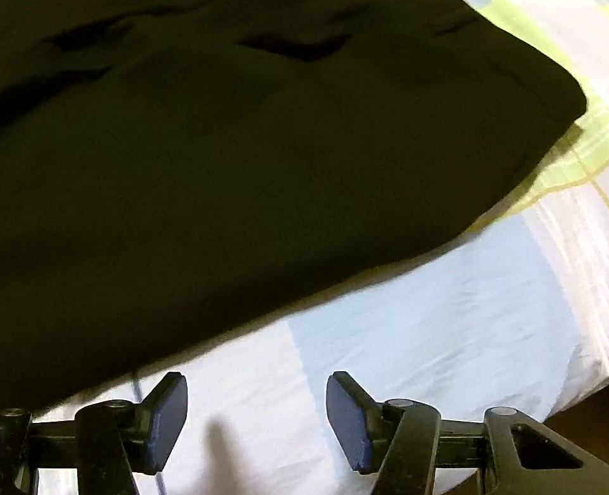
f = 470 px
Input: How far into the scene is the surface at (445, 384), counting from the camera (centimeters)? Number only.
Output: 19.6
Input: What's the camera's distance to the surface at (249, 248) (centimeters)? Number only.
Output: 20.5
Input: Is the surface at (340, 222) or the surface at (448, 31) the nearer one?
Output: surface at (340, 222)
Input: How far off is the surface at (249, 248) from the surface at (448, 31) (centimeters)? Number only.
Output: 19.1
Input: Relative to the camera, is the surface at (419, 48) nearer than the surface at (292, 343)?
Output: Nope
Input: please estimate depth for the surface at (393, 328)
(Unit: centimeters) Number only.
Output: 20.5
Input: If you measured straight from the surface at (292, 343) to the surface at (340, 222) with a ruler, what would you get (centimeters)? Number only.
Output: 5.8
